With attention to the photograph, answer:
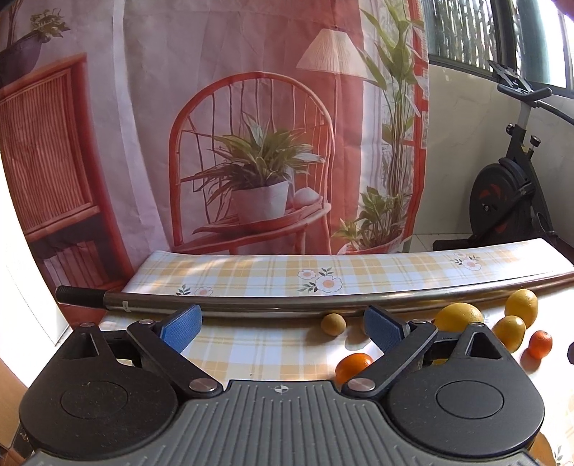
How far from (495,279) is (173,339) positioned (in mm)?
472

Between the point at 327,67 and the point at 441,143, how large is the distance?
3.161ft

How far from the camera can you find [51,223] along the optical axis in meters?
0.357

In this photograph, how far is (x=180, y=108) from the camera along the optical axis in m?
0.424

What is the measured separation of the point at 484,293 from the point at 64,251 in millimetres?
709

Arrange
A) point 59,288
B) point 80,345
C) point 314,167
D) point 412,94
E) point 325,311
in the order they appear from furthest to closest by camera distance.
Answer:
point 412,94 → point 314,167 → point 59,288 → point 325,311 → point 80,345

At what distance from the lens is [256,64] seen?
0.454 metres

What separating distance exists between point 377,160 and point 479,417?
0.818m

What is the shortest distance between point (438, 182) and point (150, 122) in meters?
1.375

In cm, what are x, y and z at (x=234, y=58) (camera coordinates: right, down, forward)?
(-9.3, -35.7, 42.6)

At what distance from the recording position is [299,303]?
31.0 cm

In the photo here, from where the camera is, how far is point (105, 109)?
0.346 m

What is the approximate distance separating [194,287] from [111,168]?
0.266 metres

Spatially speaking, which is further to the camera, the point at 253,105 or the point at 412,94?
the point at 412,94

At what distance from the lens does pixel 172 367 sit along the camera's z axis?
0.222ft

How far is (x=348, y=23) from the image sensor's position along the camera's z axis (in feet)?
1.642

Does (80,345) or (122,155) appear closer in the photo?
(80,345)

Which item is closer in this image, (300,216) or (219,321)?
(219,321)

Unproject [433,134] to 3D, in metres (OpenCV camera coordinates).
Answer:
(0.778, -0.555, 1.140)

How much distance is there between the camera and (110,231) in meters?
0.439

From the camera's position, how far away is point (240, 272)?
416 millimetres

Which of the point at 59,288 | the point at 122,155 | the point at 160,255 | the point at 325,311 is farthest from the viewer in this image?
the point at 160,255

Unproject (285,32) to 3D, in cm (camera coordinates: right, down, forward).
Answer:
(0.8, -45.0, 44.7)
